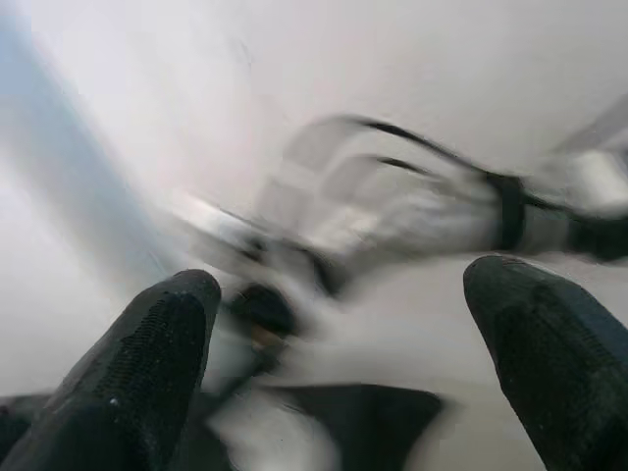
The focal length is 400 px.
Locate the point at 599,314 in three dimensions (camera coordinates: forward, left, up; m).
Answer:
(0.067, -0.047, -0.013)

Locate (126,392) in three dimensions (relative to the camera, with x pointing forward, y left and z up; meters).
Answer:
(0.060, 0.029, -0.024)

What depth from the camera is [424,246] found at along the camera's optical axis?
28.4 centimetres

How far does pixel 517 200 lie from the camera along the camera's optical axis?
27.5 cm

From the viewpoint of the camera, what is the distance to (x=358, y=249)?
28.4cm

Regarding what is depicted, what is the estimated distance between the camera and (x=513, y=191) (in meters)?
0.275

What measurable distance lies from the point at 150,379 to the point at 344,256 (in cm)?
22.4

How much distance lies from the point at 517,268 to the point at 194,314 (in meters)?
0.069

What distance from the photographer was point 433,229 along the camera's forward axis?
0.281 m

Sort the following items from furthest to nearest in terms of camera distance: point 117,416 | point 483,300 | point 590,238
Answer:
point 590,238 → point 483,300 → point 117,416

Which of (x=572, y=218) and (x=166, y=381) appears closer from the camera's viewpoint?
(x=166, y=381)

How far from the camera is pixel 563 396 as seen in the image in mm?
67

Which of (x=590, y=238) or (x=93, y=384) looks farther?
(x=590, y=238)

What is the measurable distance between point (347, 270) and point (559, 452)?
8.66 inches

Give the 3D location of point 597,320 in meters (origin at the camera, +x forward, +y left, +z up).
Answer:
(0.065, -0.046, -0.014)

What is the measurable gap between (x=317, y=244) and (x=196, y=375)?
204 millimetres

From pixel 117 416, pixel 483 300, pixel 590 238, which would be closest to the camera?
pixel 117 416

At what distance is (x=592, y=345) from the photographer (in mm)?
61

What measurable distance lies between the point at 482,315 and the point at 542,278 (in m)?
0.016

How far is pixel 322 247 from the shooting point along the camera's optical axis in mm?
282

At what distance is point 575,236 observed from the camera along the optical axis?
0.278m

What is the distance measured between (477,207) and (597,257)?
92 mm
